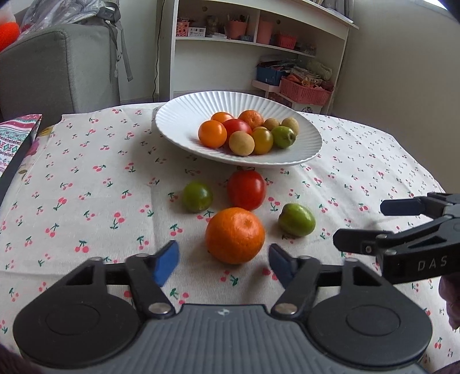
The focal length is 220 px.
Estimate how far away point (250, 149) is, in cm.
22.4
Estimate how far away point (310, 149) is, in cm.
22.7
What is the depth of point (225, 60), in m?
1.134
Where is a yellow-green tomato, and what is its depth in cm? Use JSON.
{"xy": [262, 137], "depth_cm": 23.5}
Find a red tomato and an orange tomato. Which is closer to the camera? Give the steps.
Red tomato: at (246, 187), depth ≈ 18.6 cm
Orange tomato: at (211, 131), depth ≈ 22.0 cm
Depths: 18.6 < 22.0
Closer: red tomato
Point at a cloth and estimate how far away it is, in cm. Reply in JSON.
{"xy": [103, 187], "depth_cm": 19.9}
